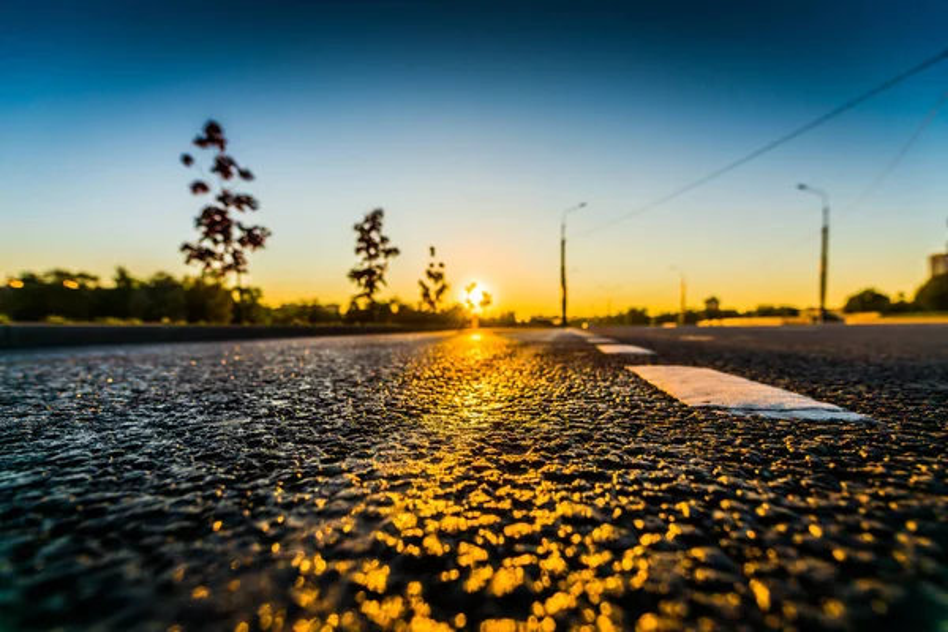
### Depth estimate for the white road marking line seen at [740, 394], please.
79.5 cm

